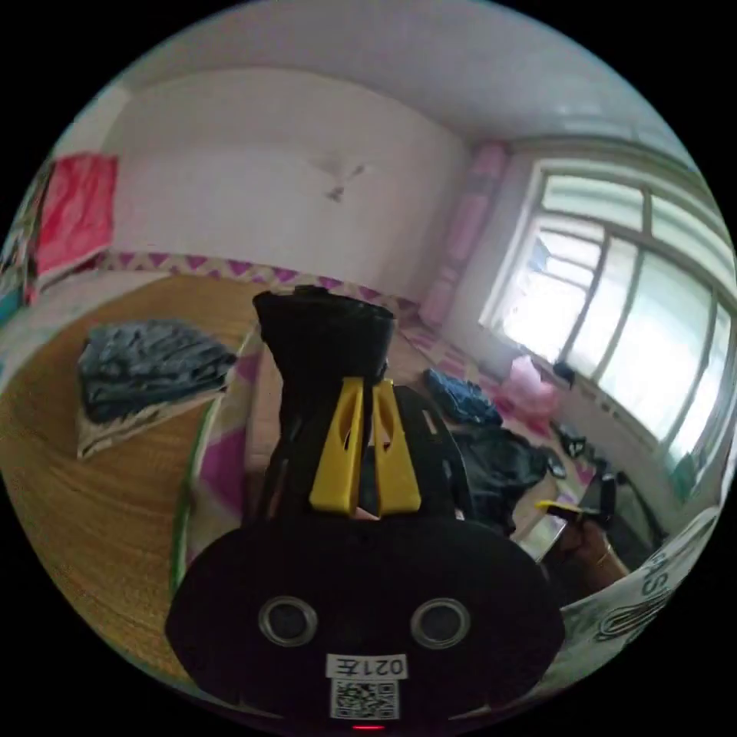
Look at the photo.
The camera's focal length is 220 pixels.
So how far is pixel [289, 490] from pixel [378, 201]? In millimetres, please. Roughly is fine.
2030
Who's closer to the camera, pixel [289, 490] or pixel [179, 336]?
pixel [289, 490]
Estimate the distance from the camera to pixel [270, 447]. In millimetres, please. Roughly is fine.
399
Judge whether pixel [378, 201] lies more than 3000 mm away from the camera.
No
Pixel [375, 298] farther than pixel [187, 369] by? In millimetres, please. Roughly is fine.
1601
What depth does the camera see pixel [219, 322] at? In millimetres, please. Roughly is fine.
764
Distance of pixel [179, 336] relative to pixel [219, 322]? In millimetres, please. Roughly is fine.
406
What's the distance between pixel [375, 298] and pixel [270, 447]? In millimetres, please. Roughly is fine.
1794
